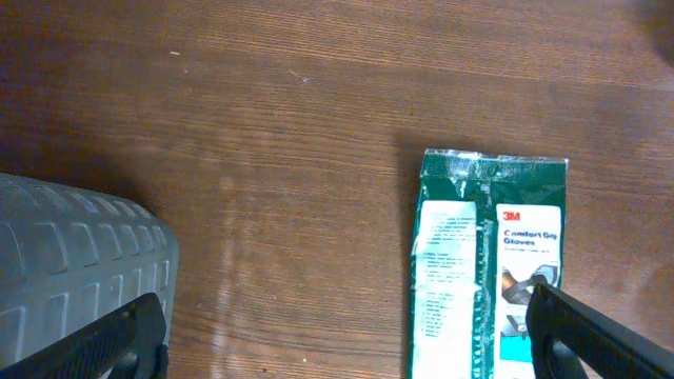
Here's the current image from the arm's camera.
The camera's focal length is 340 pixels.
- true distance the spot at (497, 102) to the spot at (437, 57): 7.0 cm.
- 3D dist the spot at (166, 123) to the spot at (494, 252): 32.0 cm.
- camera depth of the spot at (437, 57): 32.2 cm.
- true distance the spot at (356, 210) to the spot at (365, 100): 10.3 cm.
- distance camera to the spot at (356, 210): 31.4 cm.
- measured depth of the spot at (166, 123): 32.1 cm.
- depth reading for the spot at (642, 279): 30.6 cm.
